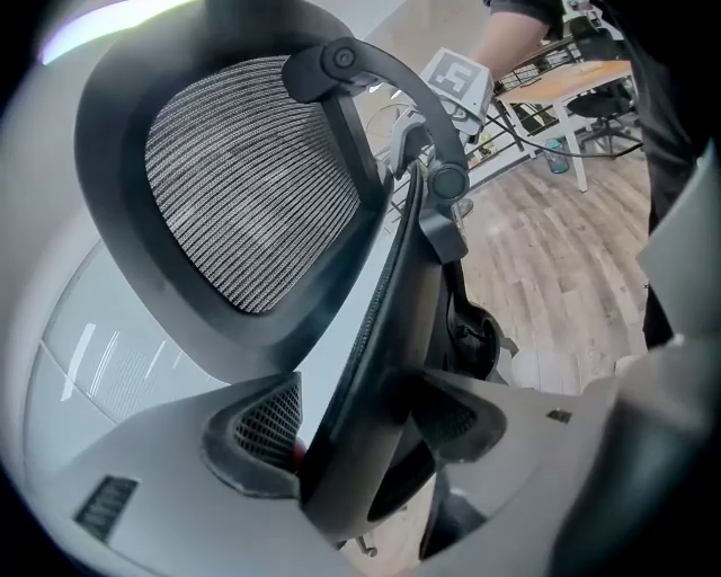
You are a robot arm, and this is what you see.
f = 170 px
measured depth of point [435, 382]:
0.091 meters
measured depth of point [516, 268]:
0.837 meters
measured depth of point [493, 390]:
0.069 meters
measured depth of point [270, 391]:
0.082 meters
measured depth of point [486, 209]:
1.309 meters
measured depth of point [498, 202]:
1.206 meters
